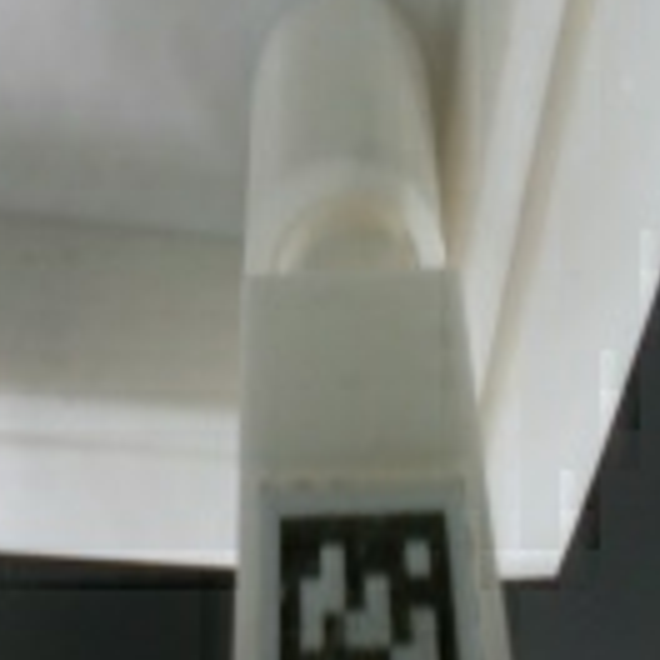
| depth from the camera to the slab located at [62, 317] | 14.4 cm |
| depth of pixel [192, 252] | 15.3 cm |
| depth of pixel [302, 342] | 8.7 cm |
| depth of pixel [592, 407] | 14.1 cm |
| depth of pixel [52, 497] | 14.8 cm |
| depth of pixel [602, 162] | 11.7 cm |
